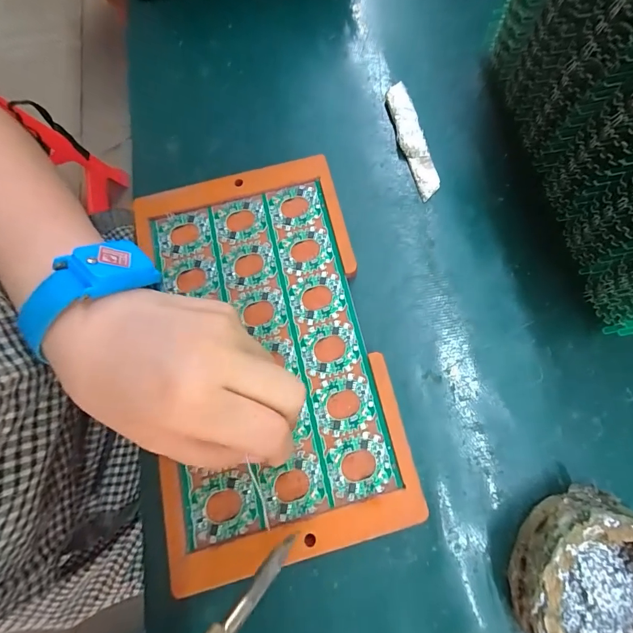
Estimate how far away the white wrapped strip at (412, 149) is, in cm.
29.7
